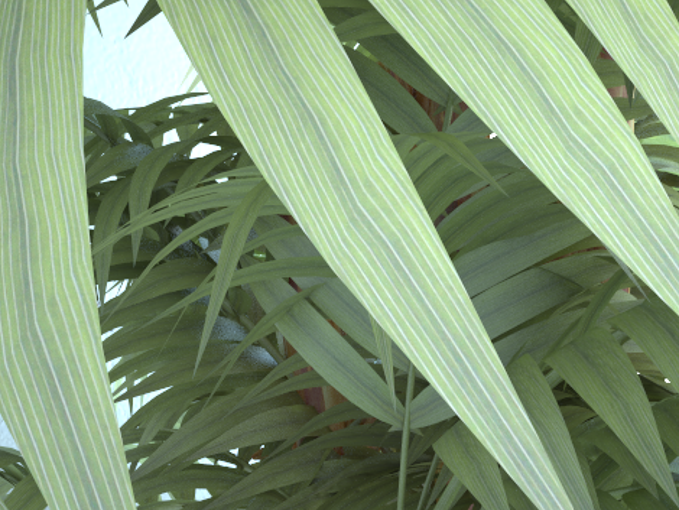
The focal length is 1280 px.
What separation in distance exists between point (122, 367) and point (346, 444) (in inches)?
4.8

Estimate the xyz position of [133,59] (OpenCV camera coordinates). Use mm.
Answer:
(-265, -253, 1662)

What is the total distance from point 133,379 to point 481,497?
0.42 meters

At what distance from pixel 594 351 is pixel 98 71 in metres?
1.42

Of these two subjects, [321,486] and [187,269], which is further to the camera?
[321,486]

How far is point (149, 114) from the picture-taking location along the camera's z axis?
54 centimetres

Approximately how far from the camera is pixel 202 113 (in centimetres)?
54

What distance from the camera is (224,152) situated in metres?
0.47

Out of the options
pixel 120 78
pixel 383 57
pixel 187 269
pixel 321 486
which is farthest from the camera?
pixel 120 78

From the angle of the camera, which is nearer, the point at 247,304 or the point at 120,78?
the point at 247,304

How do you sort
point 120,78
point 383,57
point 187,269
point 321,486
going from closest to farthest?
point 383,57 < point 187,269 < point 321,486 < point 120,78

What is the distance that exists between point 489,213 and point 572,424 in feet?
0.29

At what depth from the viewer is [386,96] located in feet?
1.51

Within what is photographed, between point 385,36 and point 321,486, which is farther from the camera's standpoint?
point 321,486

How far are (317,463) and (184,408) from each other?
12cm

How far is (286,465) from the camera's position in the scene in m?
0.54

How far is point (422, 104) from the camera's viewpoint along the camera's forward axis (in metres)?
0.52

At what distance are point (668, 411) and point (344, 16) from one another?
0.68 ft

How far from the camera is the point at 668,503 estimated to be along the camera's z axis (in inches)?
13.6

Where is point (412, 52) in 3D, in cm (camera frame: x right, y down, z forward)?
(3, -7, 46)

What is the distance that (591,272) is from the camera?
44cm

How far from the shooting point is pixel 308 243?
46 cm

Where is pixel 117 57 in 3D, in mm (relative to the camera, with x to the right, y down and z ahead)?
(-285, -255, 1656)
